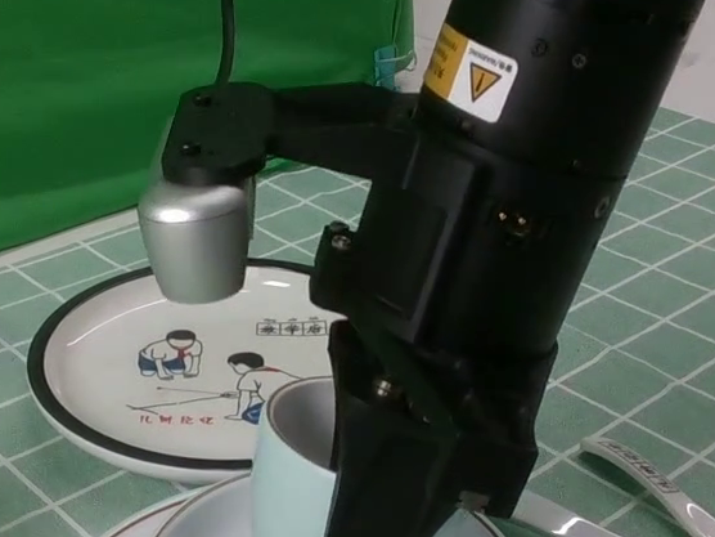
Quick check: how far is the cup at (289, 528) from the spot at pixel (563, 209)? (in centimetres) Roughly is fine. 14 centimetres
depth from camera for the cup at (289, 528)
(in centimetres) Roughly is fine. 36 centimetres
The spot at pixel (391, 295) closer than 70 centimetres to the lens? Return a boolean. true
